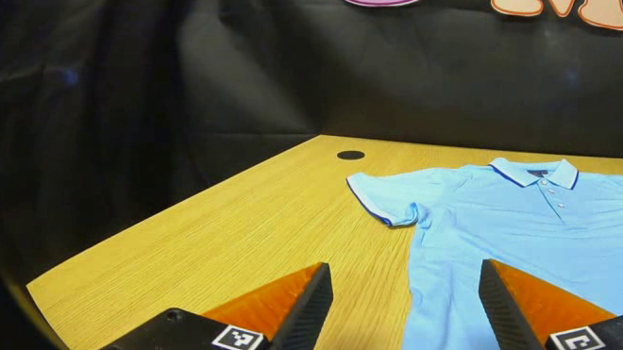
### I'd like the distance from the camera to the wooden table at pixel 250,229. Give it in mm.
336

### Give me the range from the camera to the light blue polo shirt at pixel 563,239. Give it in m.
0.233

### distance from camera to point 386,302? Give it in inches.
8.5

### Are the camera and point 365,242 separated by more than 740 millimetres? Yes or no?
No.

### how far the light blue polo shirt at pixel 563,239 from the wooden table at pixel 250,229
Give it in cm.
34.5

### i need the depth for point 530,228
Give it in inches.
10.6

